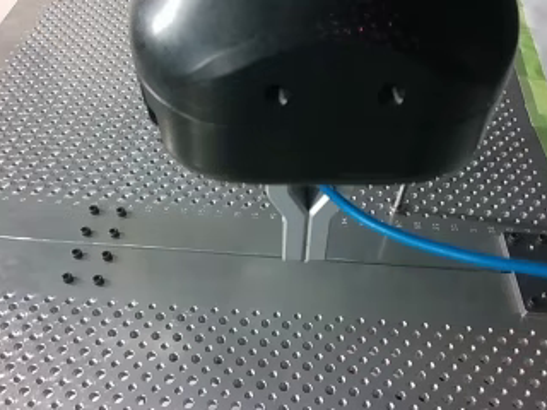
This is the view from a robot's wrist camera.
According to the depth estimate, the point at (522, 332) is 49 centimetres from the camera.
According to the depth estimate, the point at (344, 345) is 47 centimetres from the camera.
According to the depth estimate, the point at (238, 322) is 49 centimetres from the camera.
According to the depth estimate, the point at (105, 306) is 49 centimetres from the camera.
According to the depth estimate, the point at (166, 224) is 56 centimetres from the camera.
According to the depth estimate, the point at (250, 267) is 53 centimetres from the camera.
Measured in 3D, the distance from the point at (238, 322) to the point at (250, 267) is 6 centimetres.
